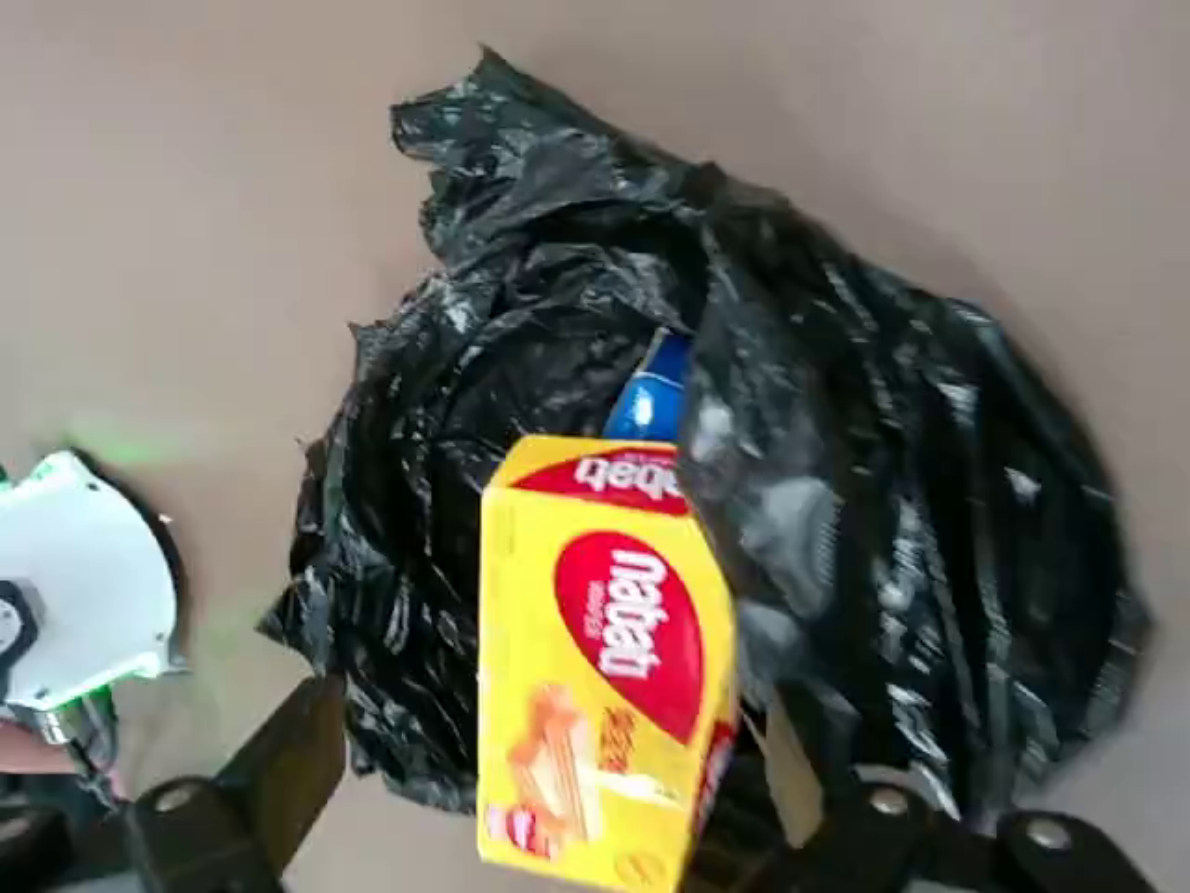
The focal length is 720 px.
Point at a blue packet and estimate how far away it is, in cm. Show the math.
Position in the image: (647, 393)
Opposite edges: (637, 439), (687, 337)
Apparent size = √((687 − 637)² + (439 − 337)²) = 114 px
Real size ≈ 4.3 cm
Depth = focal length × real size ÷ apparent size = 720 × 4.3 ÷ 114 = 27.2 cm
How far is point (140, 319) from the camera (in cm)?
47.7
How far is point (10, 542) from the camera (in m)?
0.483
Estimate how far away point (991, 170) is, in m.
0.242
